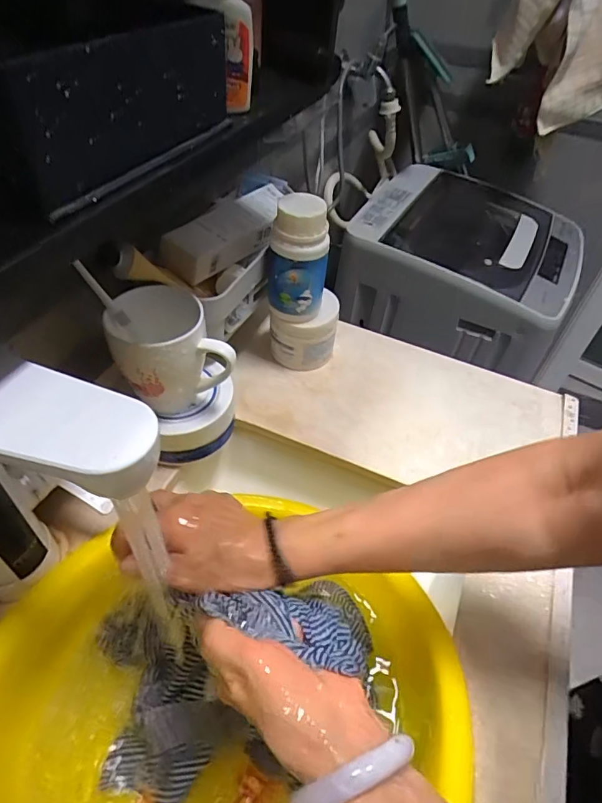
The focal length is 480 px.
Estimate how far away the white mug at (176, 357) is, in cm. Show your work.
Endpoints: (119, 295), (195, 403)
Actual span ≈ 12.1 cm
Span in pixels = √((195 - 119)² + (403 - 295)²) = 132 px
Distance from the camera = focal length × actual span / span in pixels = 480 × 12.1 / 132 = 44.0 cm
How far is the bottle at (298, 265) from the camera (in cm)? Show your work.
Endpoints: (306, 192), (289, 319)
Actual span ≈ 13.8 cm
Span in pixels = √((306 - 289)² + (319 - 192)²) = 128 px
Distance from the camera = focal length × actual span / span in pixels = 480 × 13.8 / 128 = 51.8 cm
